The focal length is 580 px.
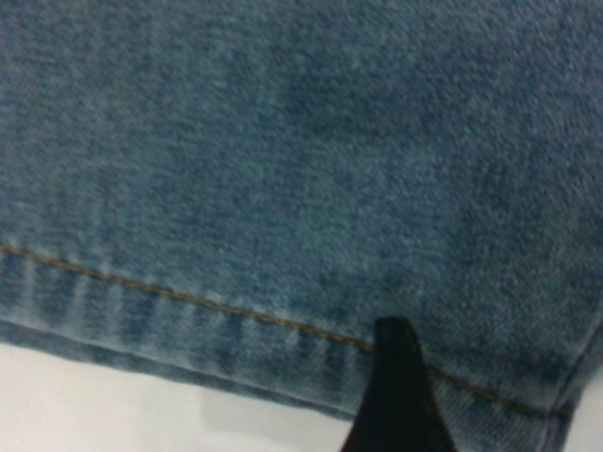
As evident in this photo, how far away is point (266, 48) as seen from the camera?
119mm

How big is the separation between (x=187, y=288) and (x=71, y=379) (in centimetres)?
4.1

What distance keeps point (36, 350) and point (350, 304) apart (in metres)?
0.078

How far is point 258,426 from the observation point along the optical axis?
0.479 feet

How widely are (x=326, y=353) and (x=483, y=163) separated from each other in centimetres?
5.4

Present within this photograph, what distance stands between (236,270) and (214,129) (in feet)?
0.105

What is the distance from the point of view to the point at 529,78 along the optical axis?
11.6 centimetres

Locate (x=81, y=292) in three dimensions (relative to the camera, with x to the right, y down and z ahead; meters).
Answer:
(-0.052, 0.014, 0.133)

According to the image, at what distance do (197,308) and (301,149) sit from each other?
1.72 inches

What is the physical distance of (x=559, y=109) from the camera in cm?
11.7

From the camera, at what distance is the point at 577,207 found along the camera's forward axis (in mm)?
120

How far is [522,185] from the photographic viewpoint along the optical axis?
0.121 metres

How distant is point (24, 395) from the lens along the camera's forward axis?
147 millimetres

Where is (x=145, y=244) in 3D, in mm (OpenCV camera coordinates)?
(-37, 3, 132)

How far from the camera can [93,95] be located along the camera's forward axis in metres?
0.124

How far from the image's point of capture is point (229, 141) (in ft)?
0.410

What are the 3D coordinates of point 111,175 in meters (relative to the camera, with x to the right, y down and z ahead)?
(-0.043, -0.013, 0.128)

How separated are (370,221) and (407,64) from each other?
33 millimetres
